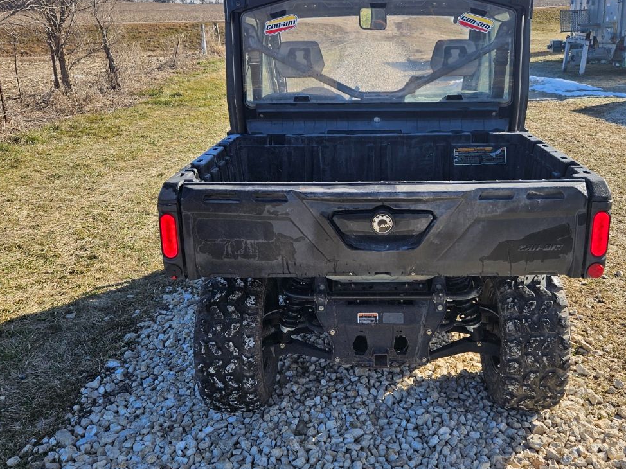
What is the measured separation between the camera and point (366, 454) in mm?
2982

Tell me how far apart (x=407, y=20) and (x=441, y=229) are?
1847 mm

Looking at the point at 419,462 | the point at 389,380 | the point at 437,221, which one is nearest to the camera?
the point at 437,221

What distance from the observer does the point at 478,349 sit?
305cm

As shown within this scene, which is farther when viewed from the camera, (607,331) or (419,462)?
(607,331)

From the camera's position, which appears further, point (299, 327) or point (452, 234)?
point (299, 327)

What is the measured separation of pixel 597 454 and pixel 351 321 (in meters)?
1.41

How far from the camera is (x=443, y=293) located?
276cm

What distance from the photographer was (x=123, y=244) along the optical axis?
606 centimetres

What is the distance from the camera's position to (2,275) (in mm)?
5448

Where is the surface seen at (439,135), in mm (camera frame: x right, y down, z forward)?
(817, -635, 3663)

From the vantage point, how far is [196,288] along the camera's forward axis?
4.93 metres

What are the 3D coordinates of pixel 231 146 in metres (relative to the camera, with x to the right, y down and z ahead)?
(-0.50, -0.54, 3.60)

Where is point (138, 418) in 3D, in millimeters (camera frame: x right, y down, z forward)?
(-960, 1018, 3394)

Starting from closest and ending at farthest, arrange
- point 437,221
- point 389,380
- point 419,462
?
point 437,221
point 419,462
point 389,380

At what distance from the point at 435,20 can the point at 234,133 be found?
1.51 metres

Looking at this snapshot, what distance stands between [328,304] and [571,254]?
1140mm

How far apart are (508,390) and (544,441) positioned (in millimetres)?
318

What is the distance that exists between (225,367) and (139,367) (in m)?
1.10

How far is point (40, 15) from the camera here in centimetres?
1198

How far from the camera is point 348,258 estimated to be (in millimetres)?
2499

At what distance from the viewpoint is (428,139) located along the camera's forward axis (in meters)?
3.70

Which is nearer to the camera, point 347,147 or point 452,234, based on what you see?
point 452,234
